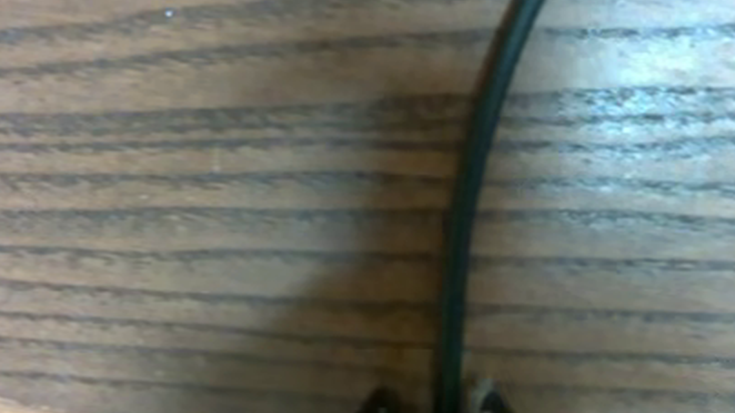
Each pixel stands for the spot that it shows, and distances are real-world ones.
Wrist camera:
The distance separating the spot at column 393, row 386 and the spot at column 282, row 120 is roughly 46 mm.
The distance separating the spot at column 492, row 211 and the spot at column 31, row 302 is roughly 79 mm.
The distance separating the spot at column 675, row 26 and the spot at column 370, row 157 is roughly 50 mm.
Out of the spot at column 31, row 302 and the spot at column 675, row 26, closest to the camera is the spot at column 675, row 26.
The distance between the lens and the spot at column 492, row 211 is 91 mm.
The range from the camera to the spot at column 573, row 11 is 85 mm.
From the viewpoint of this photo, the spot at column 393, row 386 is 97 mm away.
